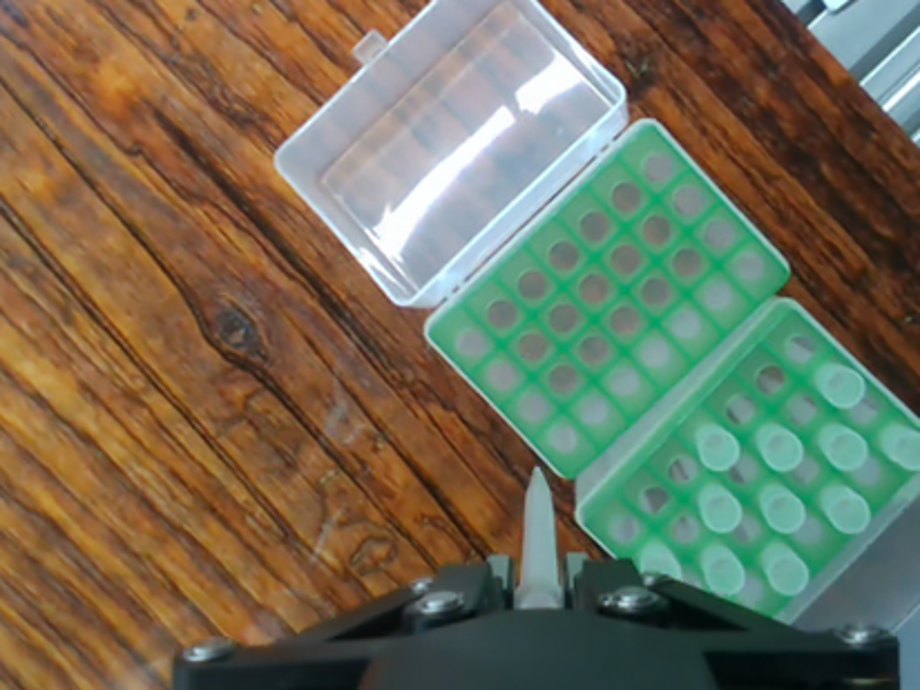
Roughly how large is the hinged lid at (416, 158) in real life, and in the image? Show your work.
True span: about 12.7 cm
Endpoints: (337, 235), (557, 23)
Span in the image = sqrt((557 - 337)^2 + (235 - 23)^2) = 306 px
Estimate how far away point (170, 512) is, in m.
0.54
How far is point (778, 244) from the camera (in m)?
0.53
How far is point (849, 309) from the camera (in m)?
0.53
